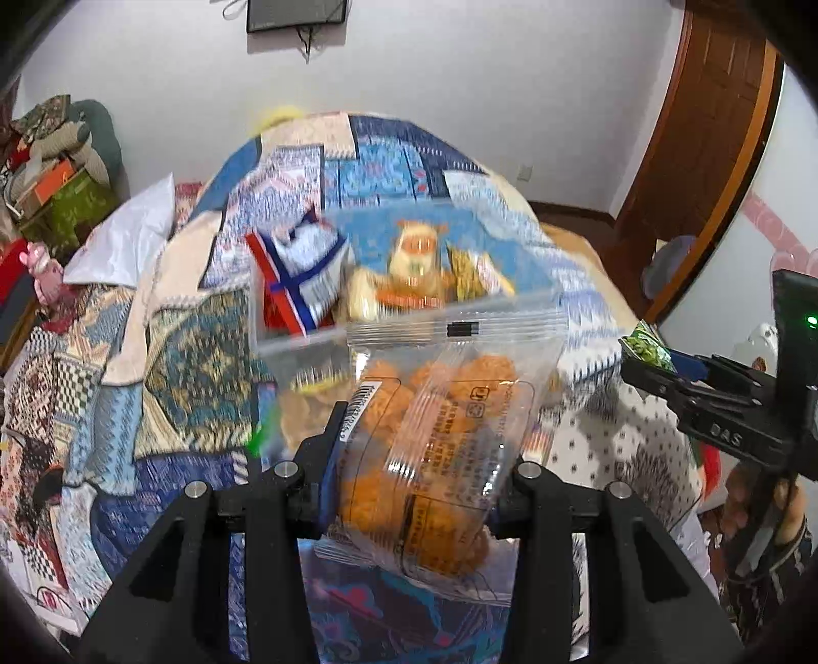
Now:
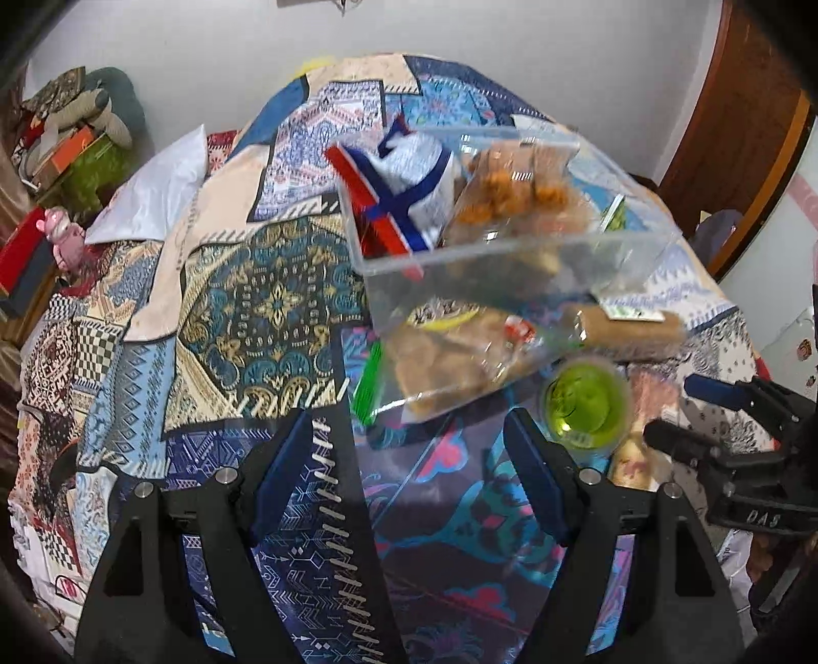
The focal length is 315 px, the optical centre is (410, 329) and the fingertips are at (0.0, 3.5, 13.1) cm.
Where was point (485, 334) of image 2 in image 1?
[344, 398]
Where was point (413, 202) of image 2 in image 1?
[303, 284]
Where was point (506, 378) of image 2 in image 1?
[353, 433]
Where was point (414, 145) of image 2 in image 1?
[313, 236]
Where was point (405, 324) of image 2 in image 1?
[289, 389]
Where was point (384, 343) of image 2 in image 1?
[276, 402]
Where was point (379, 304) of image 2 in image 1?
[276, 371]
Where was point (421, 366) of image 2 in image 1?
[298, 420]
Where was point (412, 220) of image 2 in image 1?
[303, 298]
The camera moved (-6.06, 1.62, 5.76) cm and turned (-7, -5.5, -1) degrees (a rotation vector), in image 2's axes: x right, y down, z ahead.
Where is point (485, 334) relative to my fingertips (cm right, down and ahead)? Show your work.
Same point in image 1: (344, 398)
Lens distortion: small
With the camera's turn undone = (344, 398) rotated by (7, 5.5, 1) degrees = (375, 357)
Shift in x = 375 - 485 = -110 px
Pixels from centre = 375 - 410 = -35 px
Depth = (focal length × move right - pixels from centre × move ahead) / shift = (315 × (-6.06) - (-35) × 5.76) / (-110) = (-1908.9 - (-201.6)) / (-110) = -1707.3 / (-110) = 15.5 cm
Right of the camera = (x - centre x) × depth / focal length = (485 - 410) × 15.5 / 315 = 3.7 cm
Down from the camera = (y - centre y) × depth / focal length = (334 - 329) × 15.5 / 315 = 0.2 cm
From the fingertips = (right, down, depth) - fingertips = (3.7, 0.2, 15.5) - (0.0, 3.5, 13.1) = (3.7, -3.3, 2.4) cm
If I closed now, would that point be between the fingertips? no
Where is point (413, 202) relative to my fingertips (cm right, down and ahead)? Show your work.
Same point in image 1: (303, 284)
Lens distortion: too large to triangulate
Estimated depth ≈ 16.3 cm
Right of the camera ≈ 0.2 cm
Down from the camera ≈ -7.0 cm
From the fingertips = (right, down, depth) - fingertips = (0.2, -7.0, 16.3) - (0.0, 3.5, 13.1) = (0.2, -10.5, 3.2) cm
If I closed now, would that point be between the fingertips? no
